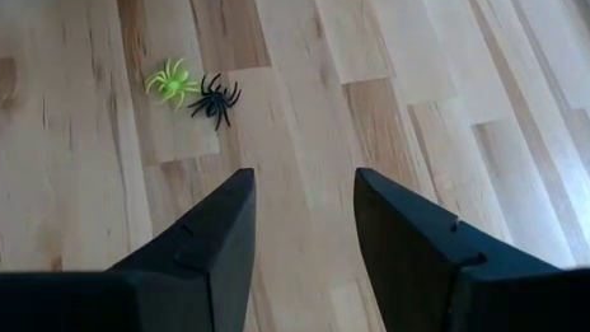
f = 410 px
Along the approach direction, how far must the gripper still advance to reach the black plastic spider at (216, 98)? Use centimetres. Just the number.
14.1
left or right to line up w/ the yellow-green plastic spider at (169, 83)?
left
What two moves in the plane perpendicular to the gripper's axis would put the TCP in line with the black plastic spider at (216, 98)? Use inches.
1.8 to the left / 0.9 down
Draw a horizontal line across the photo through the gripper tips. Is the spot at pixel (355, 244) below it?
yes
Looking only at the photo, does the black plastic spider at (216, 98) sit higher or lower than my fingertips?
higher
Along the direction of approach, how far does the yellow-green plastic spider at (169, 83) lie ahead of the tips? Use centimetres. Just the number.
13.9
